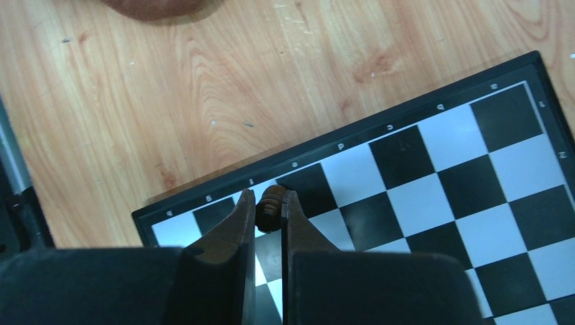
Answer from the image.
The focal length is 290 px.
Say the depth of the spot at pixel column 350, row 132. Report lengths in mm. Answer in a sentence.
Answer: It's roughly 183mm from the lens.
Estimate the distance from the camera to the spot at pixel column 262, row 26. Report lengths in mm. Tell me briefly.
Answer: Maybe 203mm.
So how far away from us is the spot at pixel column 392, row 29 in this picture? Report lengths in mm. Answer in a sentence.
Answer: That's 191mm.
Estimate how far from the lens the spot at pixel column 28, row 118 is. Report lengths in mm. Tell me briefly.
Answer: Estimated at 235mm.
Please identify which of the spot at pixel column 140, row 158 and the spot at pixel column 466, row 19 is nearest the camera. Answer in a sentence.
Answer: That would be the spot at pixel column 466, row 19.
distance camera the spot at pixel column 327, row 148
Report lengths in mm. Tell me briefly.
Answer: Roughly 185mm from the viewpoint.
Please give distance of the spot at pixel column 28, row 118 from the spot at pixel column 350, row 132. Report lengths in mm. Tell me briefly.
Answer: Roughly 256mm.
